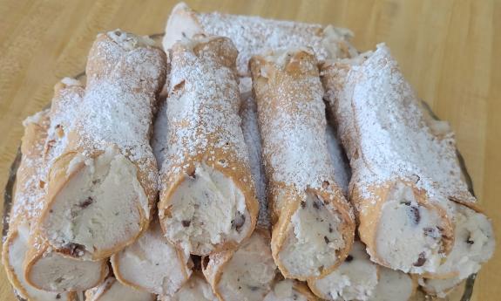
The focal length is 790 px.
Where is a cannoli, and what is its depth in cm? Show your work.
Location: (299, 167)
Opposite edges: (281, 51), (316, 277)
Size in the image = sqrt((316 - 281)^2 + (277 - 51)^2) = 229 px
Physical size ≈ 10.5 cm
Depth = focal length * physical size / size in the image = 790 * 10.5 / 229 = 36.2 cm
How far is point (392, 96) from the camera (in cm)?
39.7
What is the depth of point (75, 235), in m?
0.344
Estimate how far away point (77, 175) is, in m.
0.344
